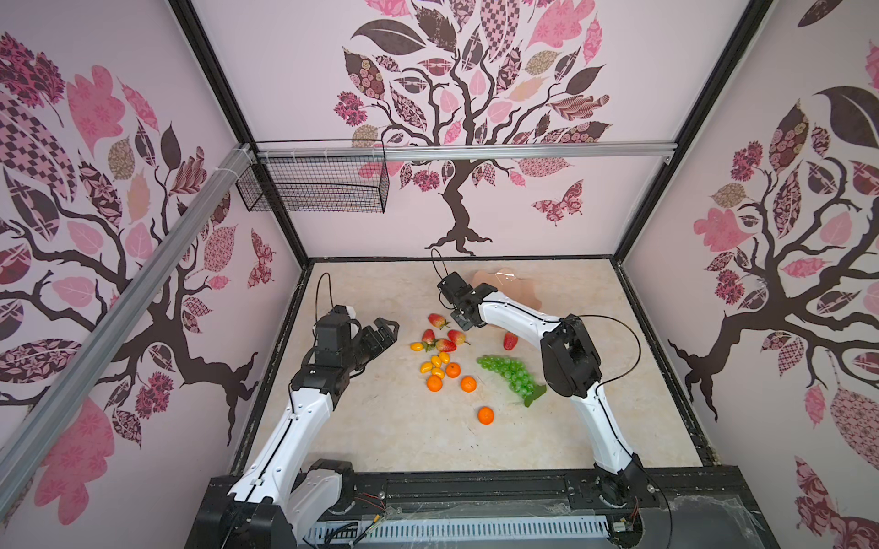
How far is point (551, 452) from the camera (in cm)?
82.2
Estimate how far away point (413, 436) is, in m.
0.846
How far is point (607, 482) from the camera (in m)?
0.664
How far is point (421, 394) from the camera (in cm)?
91.2
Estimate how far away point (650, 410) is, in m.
0.886
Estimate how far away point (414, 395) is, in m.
0.910
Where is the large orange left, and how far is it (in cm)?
(434, 383), 90.4 cm
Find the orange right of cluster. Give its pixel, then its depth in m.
(469, 384), 0.897 m
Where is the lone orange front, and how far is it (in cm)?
(485, 415), 84.3 cm
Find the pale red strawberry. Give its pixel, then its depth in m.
(444, 345), 0.979 m
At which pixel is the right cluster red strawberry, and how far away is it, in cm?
(458, 338), 98.9 cm
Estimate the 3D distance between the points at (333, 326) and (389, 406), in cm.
38.5
